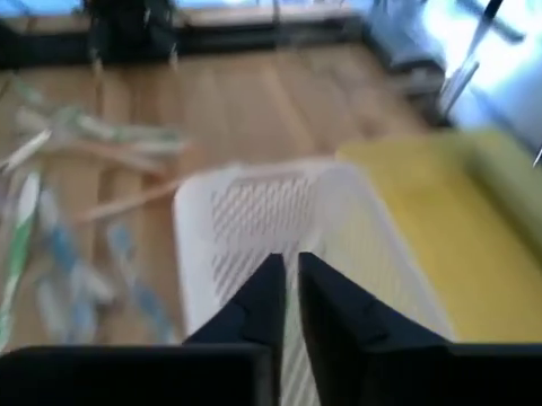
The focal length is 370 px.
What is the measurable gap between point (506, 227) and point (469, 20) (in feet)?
9.826

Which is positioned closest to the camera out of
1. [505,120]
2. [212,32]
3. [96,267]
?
[96,267]

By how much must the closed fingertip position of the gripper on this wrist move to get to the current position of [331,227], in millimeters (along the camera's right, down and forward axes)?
(46, 3, 225)

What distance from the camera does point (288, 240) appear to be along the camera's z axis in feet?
1.120

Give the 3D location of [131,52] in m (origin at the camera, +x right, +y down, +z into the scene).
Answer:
(-0.199, -0.214, 0.515)

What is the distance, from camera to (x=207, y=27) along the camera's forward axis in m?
0.576

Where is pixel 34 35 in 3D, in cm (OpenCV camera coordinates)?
(-33.6, -23.8, 50.8)

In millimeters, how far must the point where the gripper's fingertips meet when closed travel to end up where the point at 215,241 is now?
225

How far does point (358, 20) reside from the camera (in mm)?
609

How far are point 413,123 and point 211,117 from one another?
0.848 feet

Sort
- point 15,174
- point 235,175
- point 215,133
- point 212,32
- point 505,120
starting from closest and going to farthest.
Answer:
point 235,175 < point 15,174 < point 215,133 < point 212,32 < point 505,120

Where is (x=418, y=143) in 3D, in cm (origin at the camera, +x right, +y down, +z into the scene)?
(14.6, -5.9, 36.8)

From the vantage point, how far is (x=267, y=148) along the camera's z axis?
0.428 meters

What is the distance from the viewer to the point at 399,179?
0.398 meters

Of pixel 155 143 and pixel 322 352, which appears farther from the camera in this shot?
pixel 155 143

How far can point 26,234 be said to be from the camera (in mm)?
320

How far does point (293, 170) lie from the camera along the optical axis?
297 millimetres

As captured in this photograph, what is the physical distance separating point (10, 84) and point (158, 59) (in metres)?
0.197

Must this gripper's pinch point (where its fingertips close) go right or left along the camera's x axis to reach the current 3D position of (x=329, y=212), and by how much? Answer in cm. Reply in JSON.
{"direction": "right", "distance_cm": 4.4}

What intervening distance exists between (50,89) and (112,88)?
0.079m

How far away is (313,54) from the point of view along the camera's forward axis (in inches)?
22.48

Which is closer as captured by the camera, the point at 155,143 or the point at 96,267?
the point at 96,267

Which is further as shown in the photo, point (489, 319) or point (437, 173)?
point (437, 173)

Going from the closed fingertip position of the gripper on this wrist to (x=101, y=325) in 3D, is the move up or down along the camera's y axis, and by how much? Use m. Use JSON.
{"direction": "down", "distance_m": 0.077}

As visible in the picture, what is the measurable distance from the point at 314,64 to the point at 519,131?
180.1 centimetres

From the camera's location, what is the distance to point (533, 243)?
360 mm

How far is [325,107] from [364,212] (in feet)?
0.783
